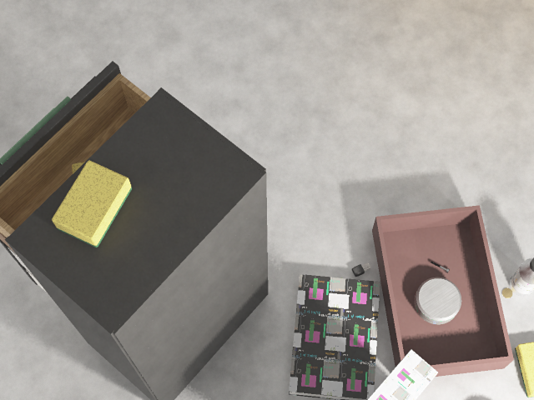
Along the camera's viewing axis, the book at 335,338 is 168 centimetres out.
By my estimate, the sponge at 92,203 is 116 centimetres from the camera.
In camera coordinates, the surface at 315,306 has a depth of 170 centimetres.
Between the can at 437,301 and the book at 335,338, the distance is 21 centimetres.
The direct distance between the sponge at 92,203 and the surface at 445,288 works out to 80 centimetres.
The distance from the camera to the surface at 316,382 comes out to 165 centimetres.
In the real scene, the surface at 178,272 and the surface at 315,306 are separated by 57 centimetres, point to point.
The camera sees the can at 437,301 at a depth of 170 centimetres.
